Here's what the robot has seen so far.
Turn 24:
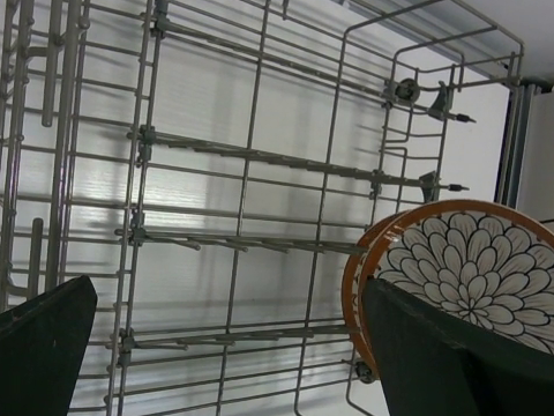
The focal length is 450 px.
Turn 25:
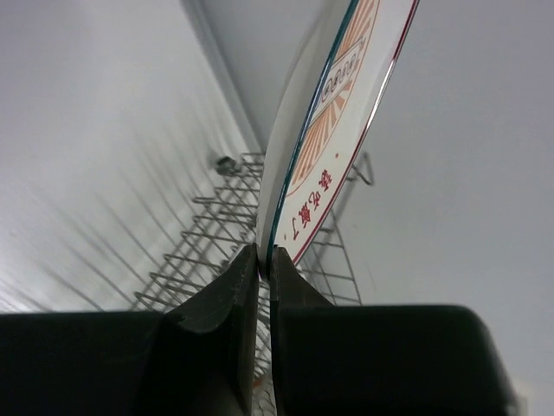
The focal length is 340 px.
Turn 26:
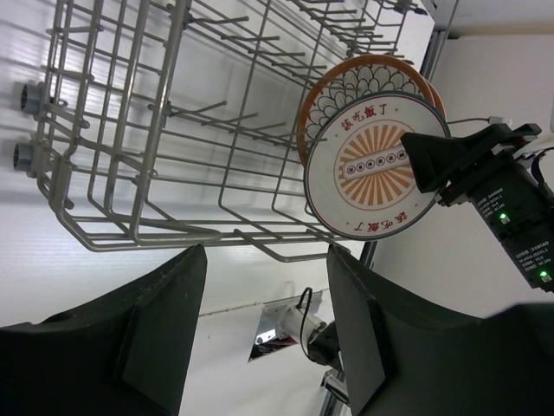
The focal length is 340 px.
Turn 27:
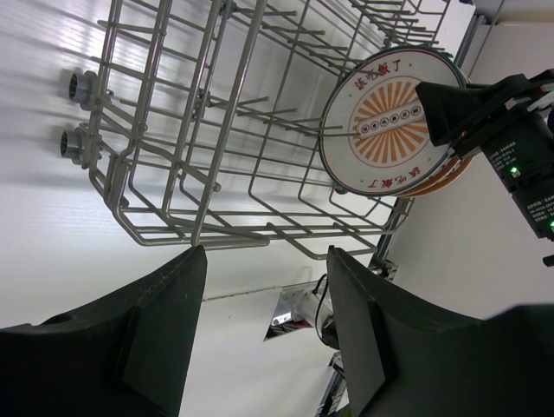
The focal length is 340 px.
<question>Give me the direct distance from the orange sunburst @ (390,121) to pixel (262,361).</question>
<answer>They're about 574 mm apart.</answer>
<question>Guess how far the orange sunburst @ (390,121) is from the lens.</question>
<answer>It's about 458 mm away.</answer>
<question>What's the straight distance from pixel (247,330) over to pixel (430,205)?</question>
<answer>I'd say 697 mm.</answer>
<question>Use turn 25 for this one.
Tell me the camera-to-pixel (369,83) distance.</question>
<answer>It's about 185 mm away.</answer>
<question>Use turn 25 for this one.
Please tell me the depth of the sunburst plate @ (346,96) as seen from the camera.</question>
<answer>The sunburst plate @ (346,96) sits about 170 mm away.</answer>
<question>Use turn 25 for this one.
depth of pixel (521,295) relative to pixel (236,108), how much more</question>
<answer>Around 124 mm deeper.</answer>
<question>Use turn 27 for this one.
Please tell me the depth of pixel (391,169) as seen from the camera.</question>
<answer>Its depth is about 455 mm.</answer>
